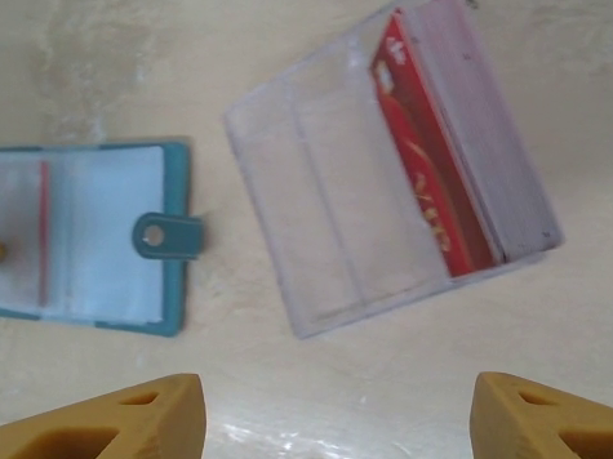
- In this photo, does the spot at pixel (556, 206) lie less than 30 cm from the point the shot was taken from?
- Yes.
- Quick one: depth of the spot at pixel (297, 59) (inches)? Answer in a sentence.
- From the lens, the spot at pixel (297, 59) is about 10.1 in away.
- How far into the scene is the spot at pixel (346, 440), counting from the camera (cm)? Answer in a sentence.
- In camera coordinates, the spot at pixel (346, 440) has a depth of 24.4 cm.
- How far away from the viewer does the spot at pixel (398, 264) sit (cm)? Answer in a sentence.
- In camera coordinates, the spot at pixel (398, 264) has a depth of 23.6 cm.
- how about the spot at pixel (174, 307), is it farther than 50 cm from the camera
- No.
